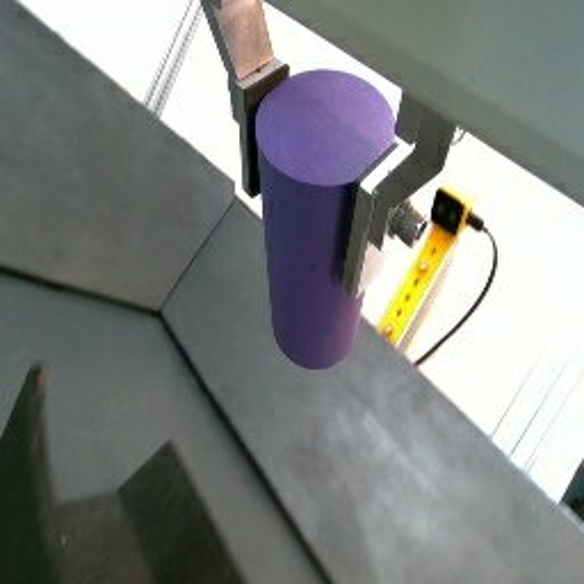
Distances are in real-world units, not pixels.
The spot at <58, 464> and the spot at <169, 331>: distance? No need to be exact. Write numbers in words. twenty-four centimetres
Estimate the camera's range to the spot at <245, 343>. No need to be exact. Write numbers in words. forty-three centimetres
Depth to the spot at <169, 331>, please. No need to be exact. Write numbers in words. forty-six centimetres
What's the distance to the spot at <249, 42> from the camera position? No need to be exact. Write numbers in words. thirteen centimetres
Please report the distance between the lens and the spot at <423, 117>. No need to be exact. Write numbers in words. nine centimetres
